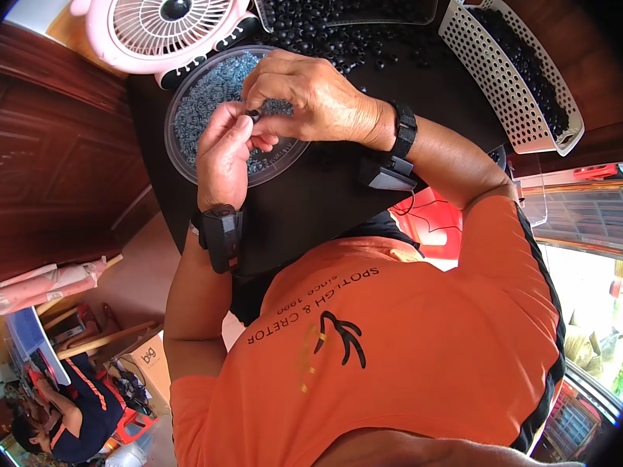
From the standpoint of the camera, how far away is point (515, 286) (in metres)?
0.139

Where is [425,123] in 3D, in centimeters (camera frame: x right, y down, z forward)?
(13.2, -12.5, 23.0)

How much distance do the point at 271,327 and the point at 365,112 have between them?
0.820 feet

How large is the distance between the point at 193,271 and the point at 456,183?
335 millimetres

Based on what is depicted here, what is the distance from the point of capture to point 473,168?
230 millimetres

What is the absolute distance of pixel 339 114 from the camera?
0.638ft

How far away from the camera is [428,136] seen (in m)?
0.228

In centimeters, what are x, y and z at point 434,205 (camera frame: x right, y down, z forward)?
(52.3, -11.9, 91.5)

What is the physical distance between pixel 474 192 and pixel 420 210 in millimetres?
705

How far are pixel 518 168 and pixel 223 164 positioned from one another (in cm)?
82.6

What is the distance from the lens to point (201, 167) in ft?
0.686

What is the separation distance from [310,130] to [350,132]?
0.040m

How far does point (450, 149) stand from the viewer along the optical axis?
23.0cm

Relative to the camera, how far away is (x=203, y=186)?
0.717 feet

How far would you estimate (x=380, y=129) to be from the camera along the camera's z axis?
21.9 centimetres

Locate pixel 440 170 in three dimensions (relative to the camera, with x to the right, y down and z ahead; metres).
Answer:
(0.151, -0.073, 0.244)

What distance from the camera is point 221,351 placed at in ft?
0.985

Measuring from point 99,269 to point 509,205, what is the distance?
1609 millimetres
